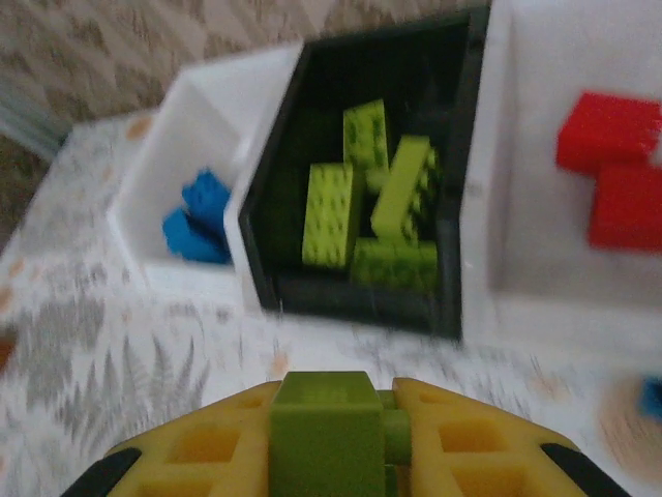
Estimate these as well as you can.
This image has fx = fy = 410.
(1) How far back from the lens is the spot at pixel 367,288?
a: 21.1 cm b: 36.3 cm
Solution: a: 21.1 cm
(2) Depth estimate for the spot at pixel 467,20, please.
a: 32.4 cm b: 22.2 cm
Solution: b: 22.2 cm
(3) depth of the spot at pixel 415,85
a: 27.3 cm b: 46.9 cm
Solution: a: 27.3 cm
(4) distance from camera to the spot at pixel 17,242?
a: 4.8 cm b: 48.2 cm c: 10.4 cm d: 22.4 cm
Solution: b: 48.2 cm
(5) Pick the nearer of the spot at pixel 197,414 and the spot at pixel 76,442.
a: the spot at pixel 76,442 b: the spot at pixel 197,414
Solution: b: the spot at pixel 197,414
